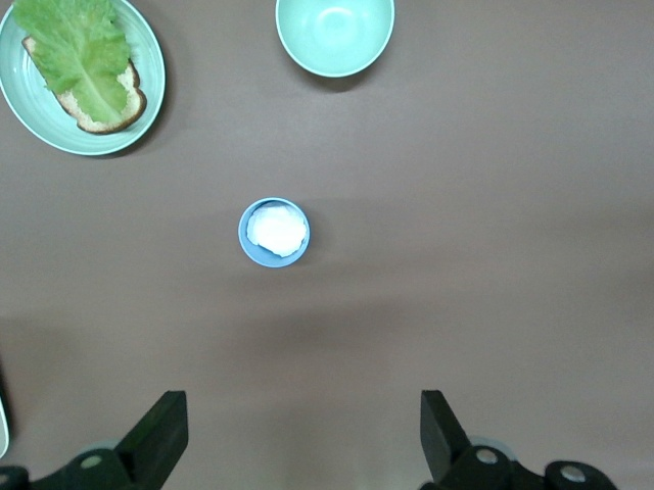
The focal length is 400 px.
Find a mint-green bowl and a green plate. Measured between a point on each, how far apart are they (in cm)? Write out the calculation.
Mint-green bowl: at (334, 38), depth ≈ 48.4 cm
Green plate: at (33, 102), depth ≈ 48.6 cm
Gap across the image ≈ 38.1 cm
Depth gap = 48.6 - 48.4 = 0.2 cm
Straight-line distance = sqrt(gap across the image^2 + depth gap^2) = sqrt(38.1^2 + 0.2^2) = 38.1 cm
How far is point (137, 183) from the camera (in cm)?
51.8
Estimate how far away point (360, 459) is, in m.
0.610
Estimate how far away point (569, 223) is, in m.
0.542
